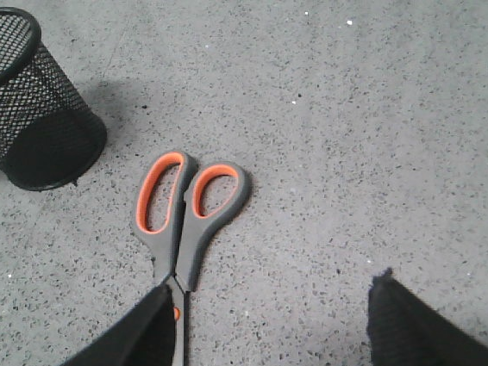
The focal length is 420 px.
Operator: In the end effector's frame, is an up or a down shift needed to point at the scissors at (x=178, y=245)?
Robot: down
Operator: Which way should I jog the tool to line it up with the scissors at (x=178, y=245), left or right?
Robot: left
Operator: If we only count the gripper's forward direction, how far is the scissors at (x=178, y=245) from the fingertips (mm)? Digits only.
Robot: 142
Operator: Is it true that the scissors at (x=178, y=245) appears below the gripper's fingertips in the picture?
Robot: no
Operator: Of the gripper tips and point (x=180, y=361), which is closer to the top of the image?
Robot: the gripper tips
